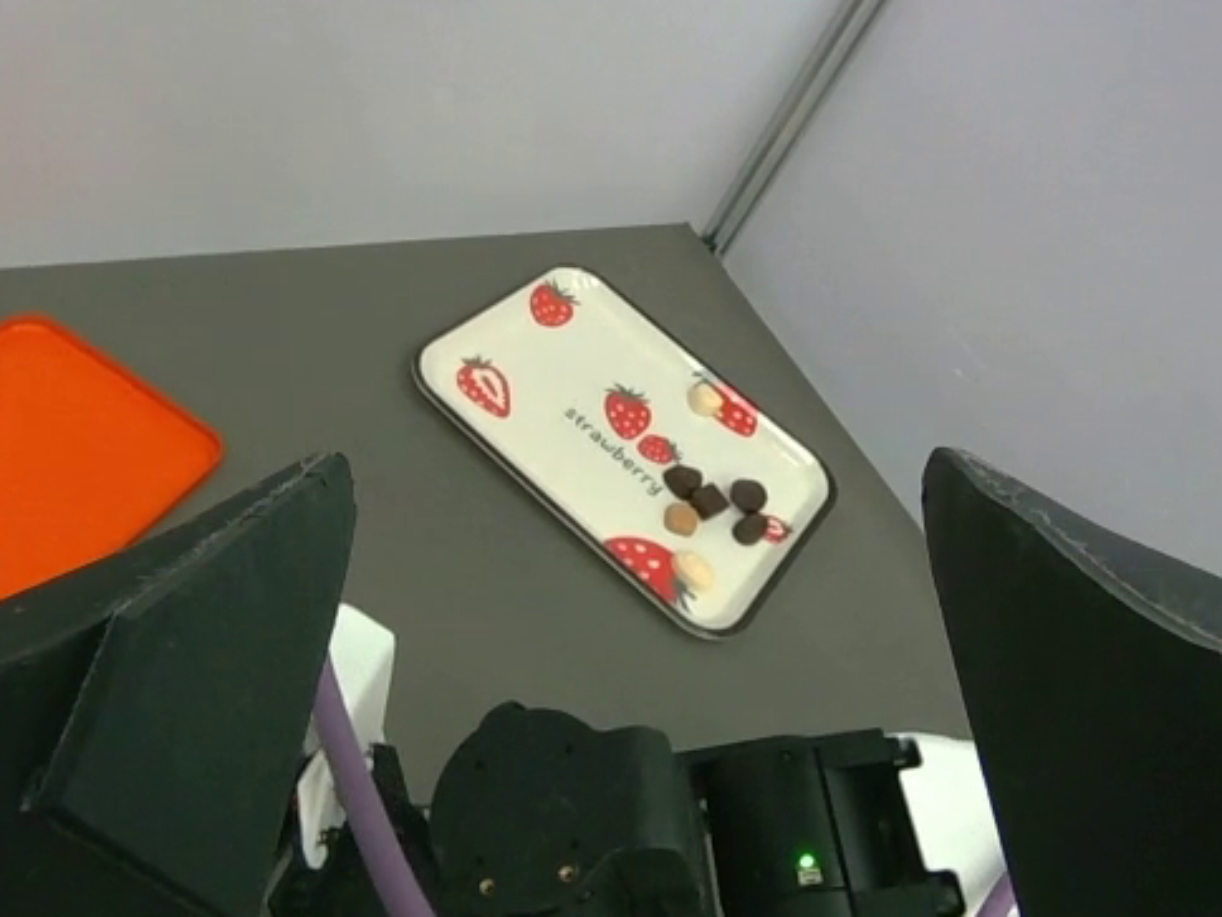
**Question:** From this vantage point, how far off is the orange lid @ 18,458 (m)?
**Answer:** 0.638 m

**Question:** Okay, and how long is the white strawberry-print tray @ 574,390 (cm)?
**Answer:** 35.2 cm

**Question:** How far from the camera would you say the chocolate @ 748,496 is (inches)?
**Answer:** 34.3 in

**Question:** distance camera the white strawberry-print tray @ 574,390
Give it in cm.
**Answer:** 89.3 cm

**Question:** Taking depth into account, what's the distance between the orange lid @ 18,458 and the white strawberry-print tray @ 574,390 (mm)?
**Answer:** 434 mm

